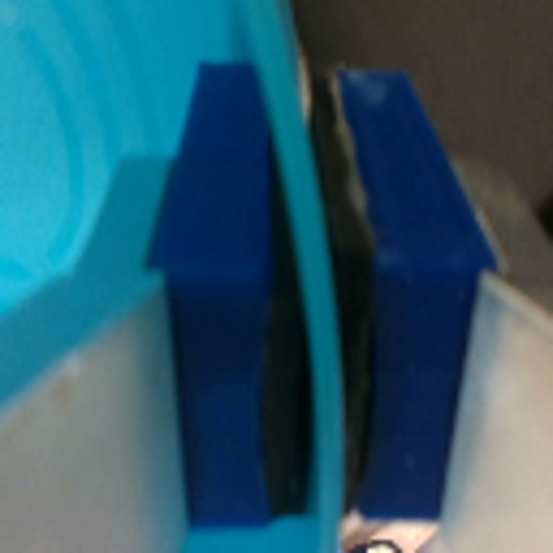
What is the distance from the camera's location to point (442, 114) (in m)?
0.568

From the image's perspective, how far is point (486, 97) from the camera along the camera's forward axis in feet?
1.693

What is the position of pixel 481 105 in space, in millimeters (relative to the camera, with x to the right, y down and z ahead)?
(200, -124, 525)

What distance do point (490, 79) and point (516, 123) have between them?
0.132 feet

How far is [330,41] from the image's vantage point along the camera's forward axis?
0.532m

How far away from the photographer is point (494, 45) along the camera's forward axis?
0.487 meters

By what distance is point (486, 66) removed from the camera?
1.638ft

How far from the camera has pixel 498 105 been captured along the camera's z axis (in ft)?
1.666

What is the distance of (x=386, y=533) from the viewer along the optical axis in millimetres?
699

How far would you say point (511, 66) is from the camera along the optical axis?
48.5 cm

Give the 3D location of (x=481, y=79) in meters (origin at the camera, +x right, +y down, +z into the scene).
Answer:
(0.193, -0.138, 0.507)

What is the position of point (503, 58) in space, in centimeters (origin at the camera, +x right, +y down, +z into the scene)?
(20.4, -14.7, 48.6)

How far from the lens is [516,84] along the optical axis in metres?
0.489

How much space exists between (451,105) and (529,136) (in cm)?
8.2

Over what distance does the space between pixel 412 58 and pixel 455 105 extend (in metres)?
0.057

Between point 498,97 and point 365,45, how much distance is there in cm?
13.5

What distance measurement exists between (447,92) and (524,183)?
0.342 feet
